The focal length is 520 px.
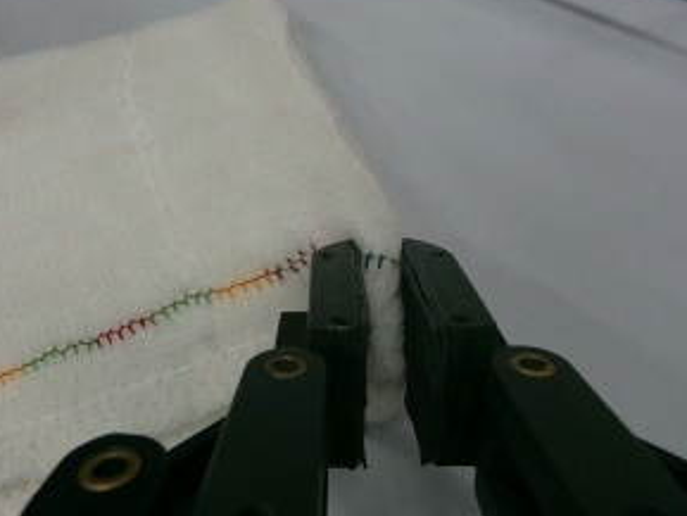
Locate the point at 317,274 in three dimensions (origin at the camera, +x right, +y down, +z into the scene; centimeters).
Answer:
(-0.4, 0.3, 8.8)

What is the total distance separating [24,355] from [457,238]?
100mm

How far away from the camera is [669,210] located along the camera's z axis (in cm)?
13.0

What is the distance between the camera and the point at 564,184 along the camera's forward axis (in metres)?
0.137

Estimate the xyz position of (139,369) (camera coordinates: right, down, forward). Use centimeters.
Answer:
(-3.8, 2.1, 9.4)

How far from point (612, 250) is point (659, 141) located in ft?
0.125

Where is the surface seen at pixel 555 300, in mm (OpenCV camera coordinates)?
(50, 10, 123)

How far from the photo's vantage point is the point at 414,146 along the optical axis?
5.80 inches

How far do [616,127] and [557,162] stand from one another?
0.021 meters

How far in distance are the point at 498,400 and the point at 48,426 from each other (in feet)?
0.255

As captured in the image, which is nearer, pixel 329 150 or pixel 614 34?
pixel 329 150

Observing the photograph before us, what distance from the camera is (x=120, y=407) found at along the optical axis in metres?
0.092

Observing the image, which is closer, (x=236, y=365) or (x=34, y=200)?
(x=236, y=365)

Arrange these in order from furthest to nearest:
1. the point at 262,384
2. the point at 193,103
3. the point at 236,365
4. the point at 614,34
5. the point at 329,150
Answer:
the point at 614,34
the point at 193,103
the point at 329,150
the point at 236,365
the point at 262,384

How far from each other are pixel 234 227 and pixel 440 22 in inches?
4.36

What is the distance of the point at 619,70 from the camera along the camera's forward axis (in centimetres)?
15.3

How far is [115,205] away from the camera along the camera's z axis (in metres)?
0.118

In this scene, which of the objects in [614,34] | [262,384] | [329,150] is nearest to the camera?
[262,384]

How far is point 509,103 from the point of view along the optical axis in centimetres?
15.1

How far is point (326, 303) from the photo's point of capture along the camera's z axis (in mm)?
79

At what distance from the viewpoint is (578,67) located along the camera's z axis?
15.5 cm

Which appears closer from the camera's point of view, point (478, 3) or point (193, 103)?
point (193, 103)

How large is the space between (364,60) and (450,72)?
1.09 inches
